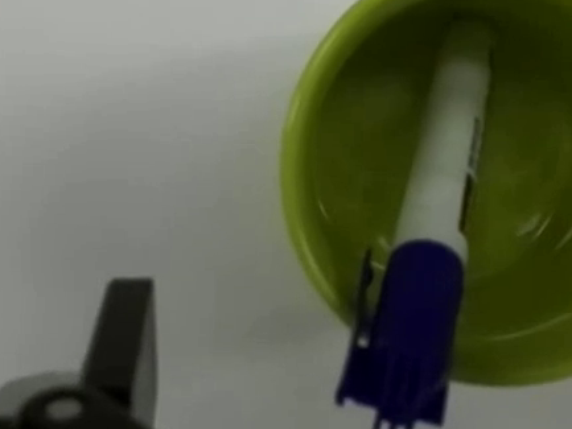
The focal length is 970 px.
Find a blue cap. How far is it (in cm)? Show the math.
Position in the image: (395, 379)
Edges: (352, 329), (452, 345)
Size in pixels = sqrt((452 - 352)**2 + (345 - 329)**2) = 101 px
Real size ~ 1.9 cm
Distance = focal length * real size / size in pixels = 970 * 1.9 / 101 = 18.2 cm
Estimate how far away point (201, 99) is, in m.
0.28
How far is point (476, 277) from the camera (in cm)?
26.2
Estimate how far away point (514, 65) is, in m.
0.27
